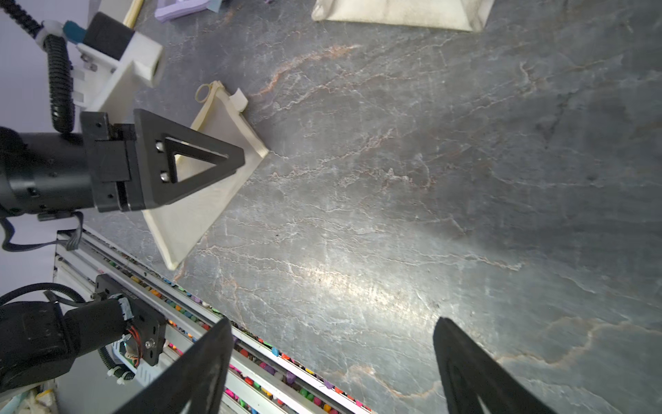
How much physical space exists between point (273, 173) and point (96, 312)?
1.102 feet

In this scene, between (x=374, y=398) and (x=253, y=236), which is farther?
(x=253, y=236)

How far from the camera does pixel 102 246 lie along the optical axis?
46.3 centimetres

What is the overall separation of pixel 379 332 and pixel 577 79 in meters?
0.222

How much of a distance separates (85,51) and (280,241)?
19.7 centimetres

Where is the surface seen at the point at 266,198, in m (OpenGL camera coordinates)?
(-0.074, 0.003, -0.259)

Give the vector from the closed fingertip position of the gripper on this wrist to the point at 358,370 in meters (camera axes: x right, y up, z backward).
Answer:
(0.024, -0.094, -0.118)

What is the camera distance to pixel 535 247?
159 millimetres

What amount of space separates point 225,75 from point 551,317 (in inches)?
14.88

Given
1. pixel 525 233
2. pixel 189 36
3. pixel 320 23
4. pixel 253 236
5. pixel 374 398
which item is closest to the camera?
pixel 525 233

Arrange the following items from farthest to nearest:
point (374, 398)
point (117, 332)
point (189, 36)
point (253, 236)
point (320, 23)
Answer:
point (117, 332) → point (189, 36) → point (253, 236) → point (320, 23) → point (374, 398)

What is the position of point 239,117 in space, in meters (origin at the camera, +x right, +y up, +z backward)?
(-0.107, 0.090, -0.267)

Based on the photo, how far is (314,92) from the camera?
0.764ft

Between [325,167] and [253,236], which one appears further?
[253,236]

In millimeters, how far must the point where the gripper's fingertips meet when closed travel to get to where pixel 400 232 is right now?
120

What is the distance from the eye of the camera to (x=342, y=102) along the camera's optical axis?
220mm

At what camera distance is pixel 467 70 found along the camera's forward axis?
0.176 meters

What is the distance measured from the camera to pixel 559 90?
0.154 m

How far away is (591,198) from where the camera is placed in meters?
0.147

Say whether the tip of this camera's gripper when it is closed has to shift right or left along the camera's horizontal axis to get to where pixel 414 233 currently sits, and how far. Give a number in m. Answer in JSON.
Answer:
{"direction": "right", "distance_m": 0.068}

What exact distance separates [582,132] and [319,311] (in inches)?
9.41

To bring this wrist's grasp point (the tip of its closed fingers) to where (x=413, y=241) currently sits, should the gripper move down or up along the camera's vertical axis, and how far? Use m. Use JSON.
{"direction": "up", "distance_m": 0.020}

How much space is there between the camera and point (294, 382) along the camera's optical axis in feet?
0.880

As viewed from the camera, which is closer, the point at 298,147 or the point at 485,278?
the point at 485,278

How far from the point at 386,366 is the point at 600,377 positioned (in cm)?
13.7

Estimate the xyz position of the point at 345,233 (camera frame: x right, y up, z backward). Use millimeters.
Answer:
(13, -28, -218)

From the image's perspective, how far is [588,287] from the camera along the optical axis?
0.484 feet
